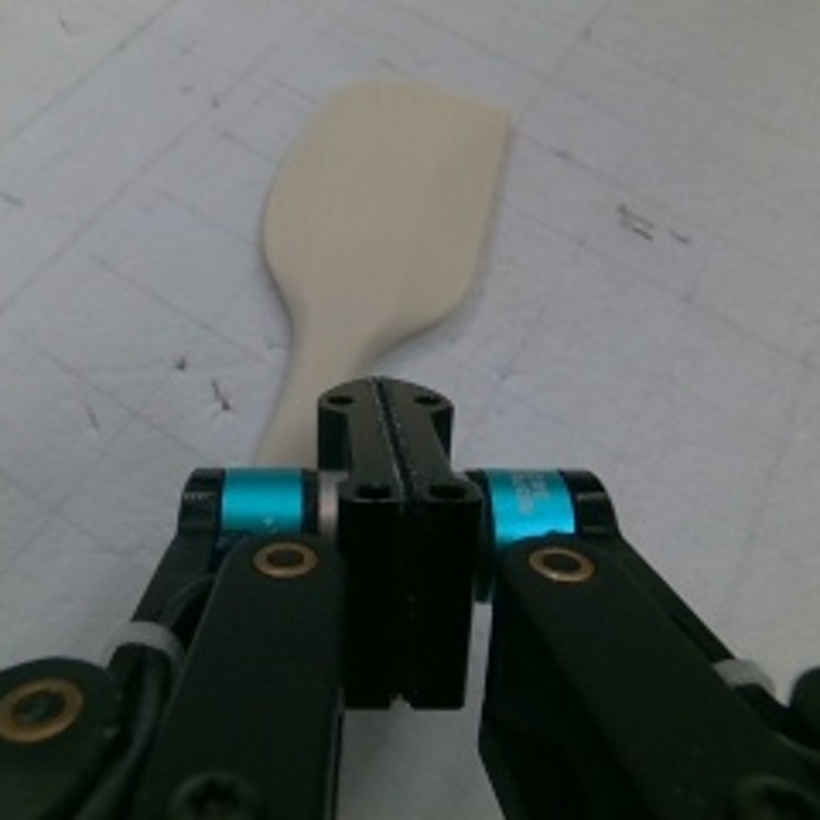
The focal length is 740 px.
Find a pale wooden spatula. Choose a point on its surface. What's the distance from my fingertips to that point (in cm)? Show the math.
Where the fingertips would meet: pixel (371, 459), depth ≈ 11.4 cm
Pale wooden spatula: pixel (384, 186), depth ≈ 14.8 cm
Ahead = object depth − fingertip depth = 14.8 − 11.4 = 3.4 cm
Right of the fingertips ≈ 0.6 cm
Down from the fingertips ≈ -5.2 cm
Distance = √(ahead² + right² + down²) = √(3.4² + 0.6² + (-5.2)²) = 6.2 cm
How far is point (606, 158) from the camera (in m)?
0.158
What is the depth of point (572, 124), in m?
0.161
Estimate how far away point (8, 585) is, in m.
0.107
